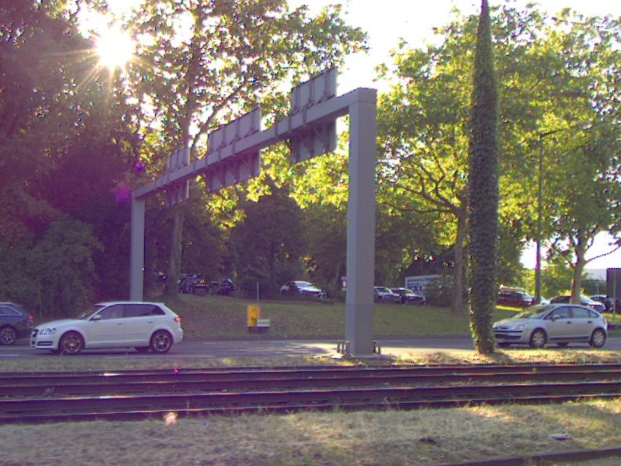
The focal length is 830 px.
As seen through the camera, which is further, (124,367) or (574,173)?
(574,173)

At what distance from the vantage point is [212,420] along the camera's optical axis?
745 cm

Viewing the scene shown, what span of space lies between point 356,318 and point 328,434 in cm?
1166

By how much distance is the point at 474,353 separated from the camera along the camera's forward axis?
62.8 ft

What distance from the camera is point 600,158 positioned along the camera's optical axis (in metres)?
60.5

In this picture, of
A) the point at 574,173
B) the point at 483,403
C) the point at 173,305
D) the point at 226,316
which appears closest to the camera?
the point at 483,403

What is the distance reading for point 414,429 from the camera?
759 centimetres

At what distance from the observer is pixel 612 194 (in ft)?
202

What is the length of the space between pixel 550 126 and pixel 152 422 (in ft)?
148

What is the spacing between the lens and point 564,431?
27.1ft

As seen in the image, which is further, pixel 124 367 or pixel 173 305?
pixel 173 305

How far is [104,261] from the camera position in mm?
36650

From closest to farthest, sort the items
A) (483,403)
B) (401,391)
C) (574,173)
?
(483,403) < (401,391) < (574,173)

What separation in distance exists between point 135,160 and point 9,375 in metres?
32.3

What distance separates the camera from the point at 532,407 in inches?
378

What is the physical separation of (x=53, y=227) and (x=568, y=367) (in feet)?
79.1

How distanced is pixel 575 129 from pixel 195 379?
129ft

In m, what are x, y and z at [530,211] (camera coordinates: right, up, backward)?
(12.15, 1.08, -50.32)

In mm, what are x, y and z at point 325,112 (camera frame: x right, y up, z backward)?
(291, 2868, -21239)

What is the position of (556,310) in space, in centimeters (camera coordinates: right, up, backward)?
(818, -260, -3008)

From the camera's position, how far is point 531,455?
751cm

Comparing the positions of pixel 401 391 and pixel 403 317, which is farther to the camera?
pixel 403 317

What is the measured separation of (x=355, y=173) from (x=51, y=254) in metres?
19.5
